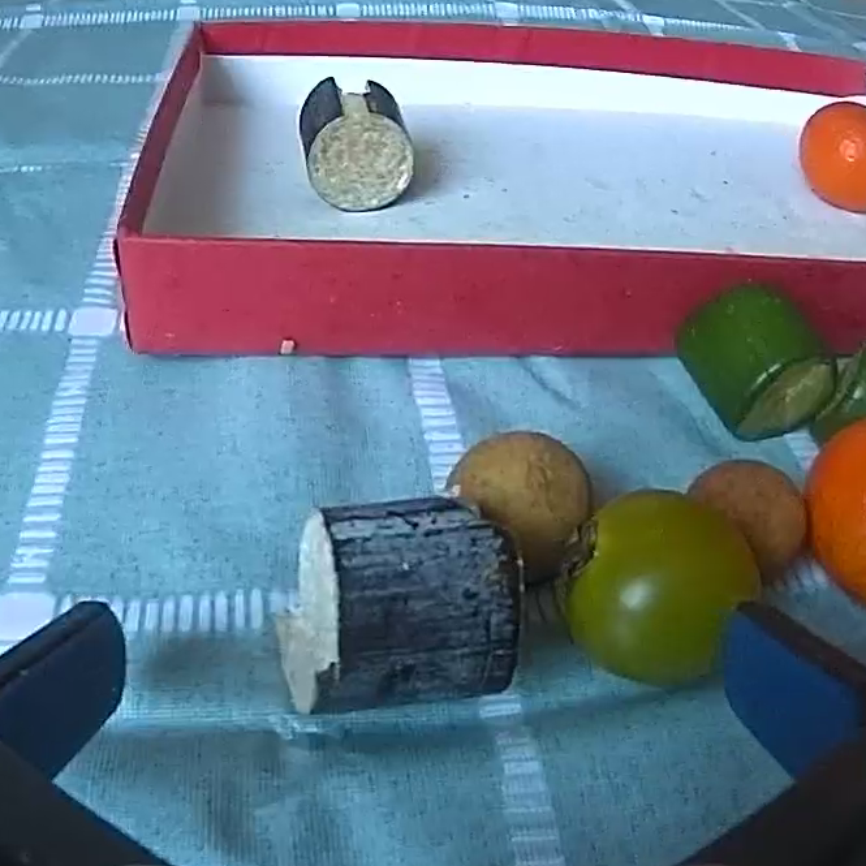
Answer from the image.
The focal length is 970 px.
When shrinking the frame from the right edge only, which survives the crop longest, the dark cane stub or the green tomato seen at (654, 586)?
the dark cane stub
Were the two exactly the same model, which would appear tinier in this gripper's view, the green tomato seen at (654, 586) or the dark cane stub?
the dark cane stub
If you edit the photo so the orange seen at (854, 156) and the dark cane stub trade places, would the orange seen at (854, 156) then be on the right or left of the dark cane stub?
left
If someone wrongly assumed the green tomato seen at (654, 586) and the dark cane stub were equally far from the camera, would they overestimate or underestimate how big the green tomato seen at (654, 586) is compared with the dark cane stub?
overestimate
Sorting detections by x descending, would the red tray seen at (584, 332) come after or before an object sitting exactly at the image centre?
before
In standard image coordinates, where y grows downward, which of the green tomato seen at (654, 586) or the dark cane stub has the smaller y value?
the dark cane stub
